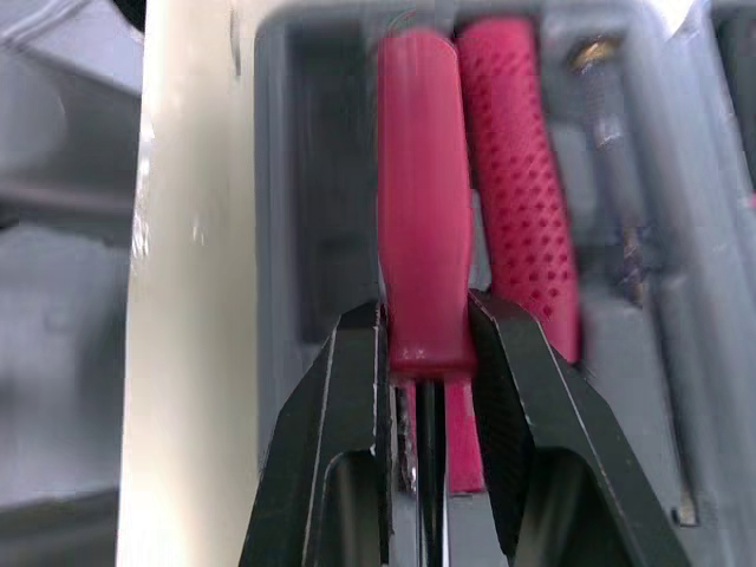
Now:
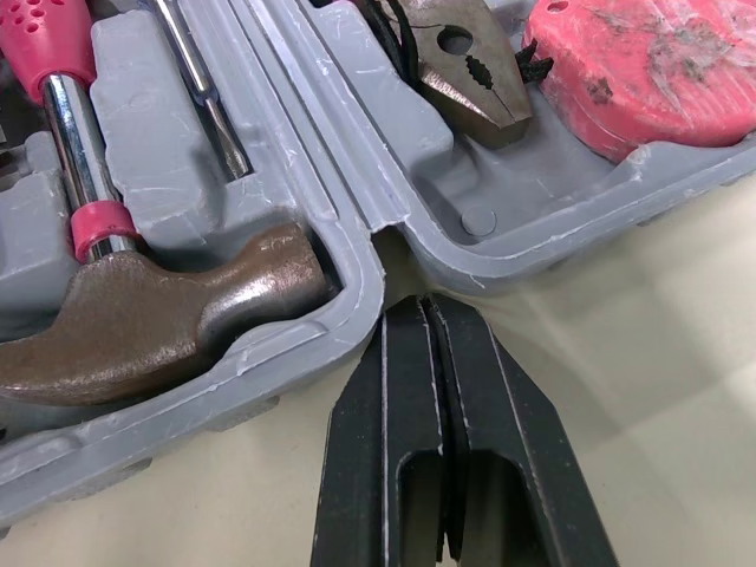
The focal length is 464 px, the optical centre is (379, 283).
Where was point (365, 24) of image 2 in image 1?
out of view
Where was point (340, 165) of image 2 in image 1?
out of view
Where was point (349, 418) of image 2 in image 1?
on the gripper
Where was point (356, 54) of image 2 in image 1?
out of view
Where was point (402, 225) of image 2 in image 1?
out of view
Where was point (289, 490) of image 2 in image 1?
out of view
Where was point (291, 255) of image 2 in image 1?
out of view
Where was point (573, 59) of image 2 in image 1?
out of view
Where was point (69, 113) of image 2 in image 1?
hidden
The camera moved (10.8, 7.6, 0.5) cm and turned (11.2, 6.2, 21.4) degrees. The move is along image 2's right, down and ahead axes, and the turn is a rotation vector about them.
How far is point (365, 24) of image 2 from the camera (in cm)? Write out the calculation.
Match in image 1: out of view, so can't triangulate
Depth ≈ 11.0 cm
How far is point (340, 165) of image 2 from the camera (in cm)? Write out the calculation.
Match in image 1: out of view, so can't triangulate
Depth ≈ 9.5 cm
